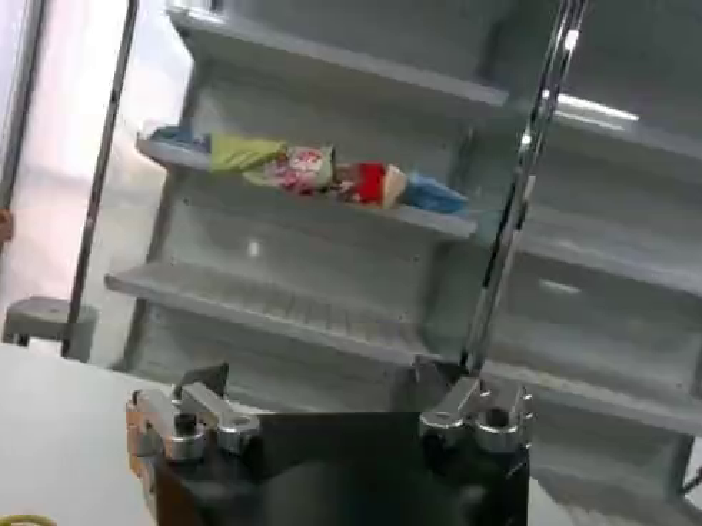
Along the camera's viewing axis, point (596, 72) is 4.4 feet out.
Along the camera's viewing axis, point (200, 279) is 4.6 feet out.
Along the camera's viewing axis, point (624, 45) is 4.4 feet out.
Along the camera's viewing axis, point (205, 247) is 5.1 feet out.
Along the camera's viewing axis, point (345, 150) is 5.1 feet out.
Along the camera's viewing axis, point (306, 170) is 3.8 feet out.
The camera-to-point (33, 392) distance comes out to 1.4 feet.
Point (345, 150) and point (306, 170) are 1.4 feet apart.
